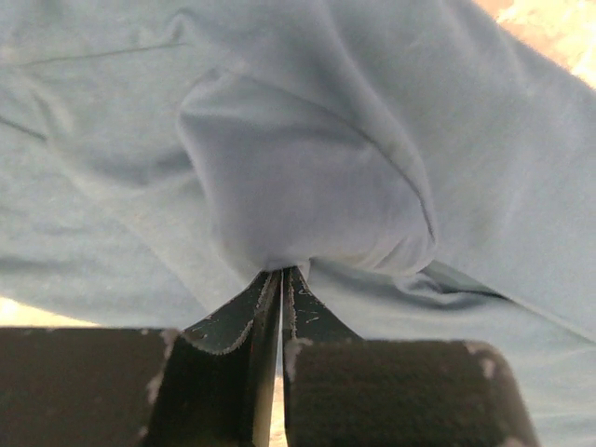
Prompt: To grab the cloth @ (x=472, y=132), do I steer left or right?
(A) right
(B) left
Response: (A) right

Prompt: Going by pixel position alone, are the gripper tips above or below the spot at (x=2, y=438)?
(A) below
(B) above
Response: (B) above

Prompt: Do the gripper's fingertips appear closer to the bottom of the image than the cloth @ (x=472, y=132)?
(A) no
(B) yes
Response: (B) yes

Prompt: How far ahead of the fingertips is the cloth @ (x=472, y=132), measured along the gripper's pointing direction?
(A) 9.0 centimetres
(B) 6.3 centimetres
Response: (B) 6.3 centimetres

